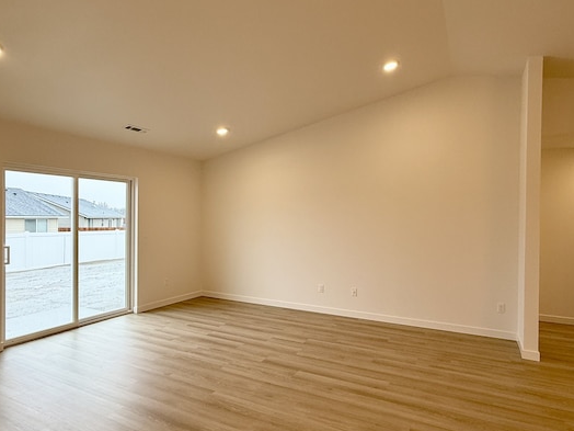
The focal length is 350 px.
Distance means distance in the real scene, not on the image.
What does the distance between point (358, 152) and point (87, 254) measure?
4226 mm

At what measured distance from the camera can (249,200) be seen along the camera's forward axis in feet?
20.1

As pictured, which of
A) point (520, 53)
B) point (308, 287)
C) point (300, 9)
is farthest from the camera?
point (308, 287)

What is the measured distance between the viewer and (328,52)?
11.8 feet

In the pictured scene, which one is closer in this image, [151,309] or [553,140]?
[553,140]

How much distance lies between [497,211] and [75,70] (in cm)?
490

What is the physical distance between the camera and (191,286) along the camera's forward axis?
6.44m

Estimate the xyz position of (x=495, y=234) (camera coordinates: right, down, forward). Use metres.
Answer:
(2.57, 0.23, 4.41)

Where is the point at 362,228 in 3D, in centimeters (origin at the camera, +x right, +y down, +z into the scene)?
(110, 20, 515)

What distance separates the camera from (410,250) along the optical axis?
4.84m

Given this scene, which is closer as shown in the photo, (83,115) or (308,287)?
(83,115)

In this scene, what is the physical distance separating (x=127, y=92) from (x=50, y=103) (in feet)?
2.69

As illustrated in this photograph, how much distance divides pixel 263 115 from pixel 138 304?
3518 millimetres

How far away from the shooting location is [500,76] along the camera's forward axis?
443 centimetres

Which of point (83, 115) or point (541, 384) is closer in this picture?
point (541, 384)

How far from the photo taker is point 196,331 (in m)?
4.47

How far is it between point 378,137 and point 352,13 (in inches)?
88.0

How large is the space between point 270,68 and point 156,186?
301 centimetres

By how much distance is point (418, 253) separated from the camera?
15.7ft

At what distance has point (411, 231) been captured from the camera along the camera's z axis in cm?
484

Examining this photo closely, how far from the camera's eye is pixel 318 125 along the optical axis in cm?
553

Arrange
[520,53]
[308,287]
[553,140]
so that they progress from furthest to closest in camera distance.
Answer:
[308,287]
[553,140]
[520,53]

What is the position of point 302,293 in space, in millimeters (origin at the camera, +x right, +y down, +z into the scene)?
(249, 1262, 5614)
